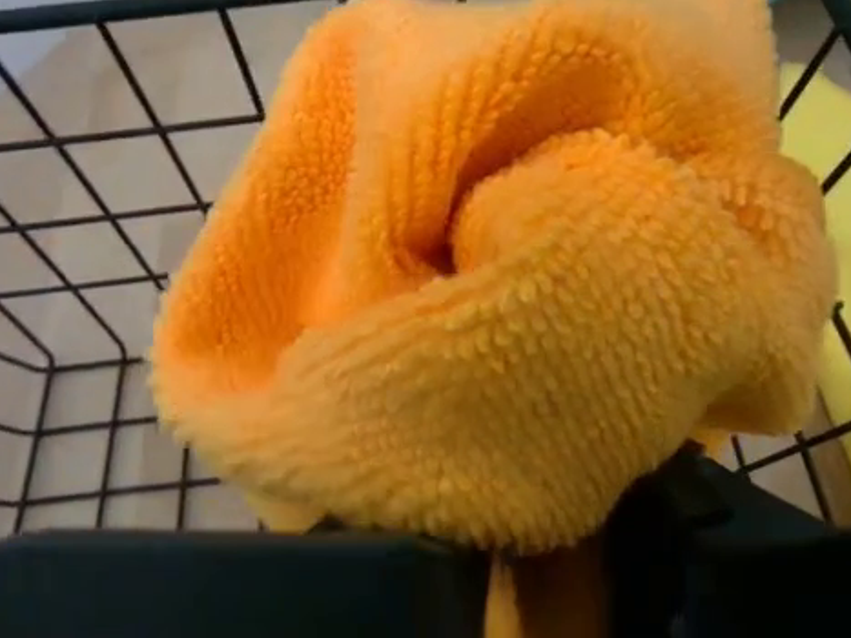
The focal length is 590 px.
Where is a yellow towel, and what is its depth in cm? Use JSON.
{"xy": [503, 285], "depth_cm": 6.4}
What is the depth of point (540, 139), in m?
0.075
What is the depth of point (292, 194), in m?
0.083
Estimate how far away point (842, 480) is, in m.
0.201
